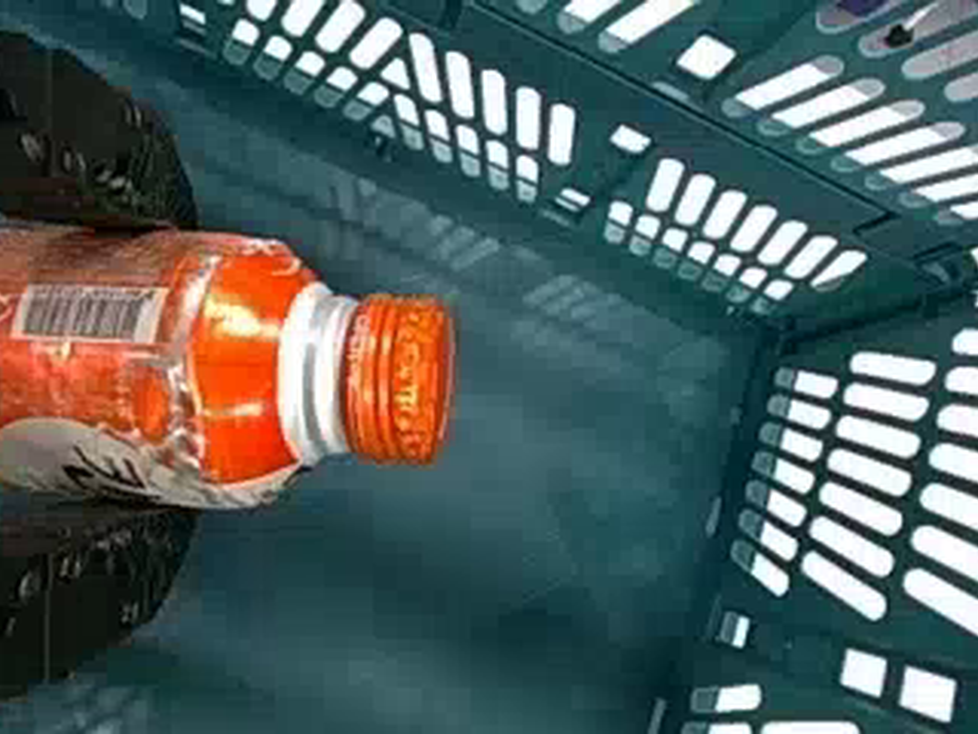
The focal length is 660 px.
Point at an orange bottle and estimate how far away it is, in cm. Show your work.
Position in the image: (120, 365)
Endpoints: (157, 500), (175, 232)
Span in the image = √((175 - 157)² + (500 - 232)²) = 269 px
Real span ≈ 6.3 cm
Depth = focal length · real span / span in the image = 660 · 6.3 / 269 = 15.5 cm
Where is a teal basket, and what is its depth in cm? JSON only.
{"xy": [786, 172], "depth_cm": 21.8}
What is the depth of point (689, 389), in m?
0.310
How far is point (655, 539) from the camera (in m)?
0.293
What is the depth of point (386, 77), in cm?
24.8
